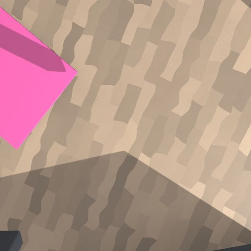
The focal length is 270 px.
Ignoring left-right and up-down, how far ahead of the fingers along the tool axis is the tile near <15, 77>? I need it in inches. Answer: 3.8 inches
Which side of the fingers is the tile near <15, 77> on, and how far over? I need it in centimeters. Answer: 8.2 centimeters left
